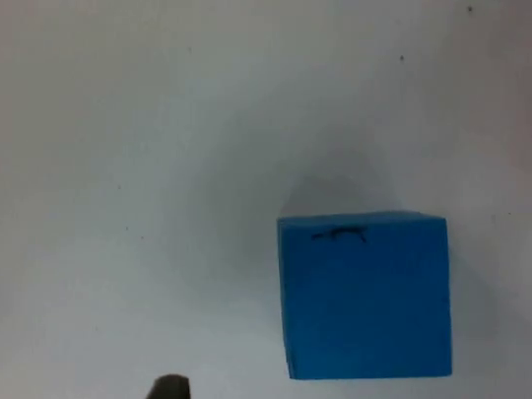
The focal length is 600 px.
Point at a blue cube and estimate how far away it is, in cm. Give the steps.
Location: (365, 297)
Endpoints: (281, 299), (449, 293)
Span in pixels = √((449 − 281)² + (299 − 293)²) = 168 px
Real span ≈ 5.1 cm
Depth = focal length × real span / span in pixels = 600 × 5.1 / 168 = 18.2 cm
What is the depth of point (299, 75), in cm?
22.8
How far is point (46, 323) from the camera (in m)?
0.244
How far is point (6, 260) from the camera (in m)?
0.243
